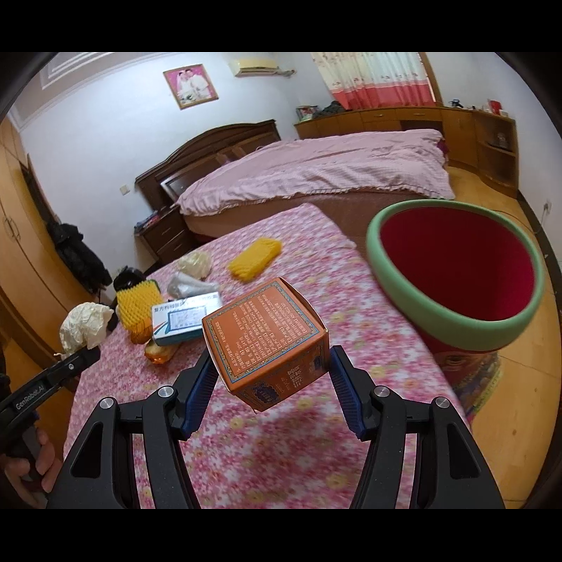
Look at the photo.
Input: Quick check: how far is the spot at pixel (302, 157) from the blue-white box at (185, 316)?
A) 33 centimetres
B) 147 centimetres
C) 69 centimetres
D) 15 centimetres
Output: B
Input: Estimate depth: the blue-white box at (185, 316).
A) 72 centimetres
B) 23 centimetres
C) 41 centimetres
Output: B
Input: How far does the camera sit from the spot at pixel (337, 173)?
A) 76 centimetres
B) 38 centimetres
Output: A
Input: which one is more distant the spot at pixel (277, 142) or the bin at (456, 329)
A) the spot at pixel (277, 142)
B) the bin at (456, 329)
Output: A
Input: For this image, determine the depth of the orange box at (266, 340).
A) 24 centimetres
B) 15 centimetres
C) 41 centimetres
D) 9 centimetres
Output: D
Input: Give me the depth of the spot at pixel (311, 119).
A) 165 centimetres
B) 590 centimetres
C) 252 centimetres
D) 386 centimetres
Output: C
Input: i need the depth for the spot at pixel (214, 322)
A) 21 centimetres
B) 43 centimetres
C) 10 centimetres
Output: C
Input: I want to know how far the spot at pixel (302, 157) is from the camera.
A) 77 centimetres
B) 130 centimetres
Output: B
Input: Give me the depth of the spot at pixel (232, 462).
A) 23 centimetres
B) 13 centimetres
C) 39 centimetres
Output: B
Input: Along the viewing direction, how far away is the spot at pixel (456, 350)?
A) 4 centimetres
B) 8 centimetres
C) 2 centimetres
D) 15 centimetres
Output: D
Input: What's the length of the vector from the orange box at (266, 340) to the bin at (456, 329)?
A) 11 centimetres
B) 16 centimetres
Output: B
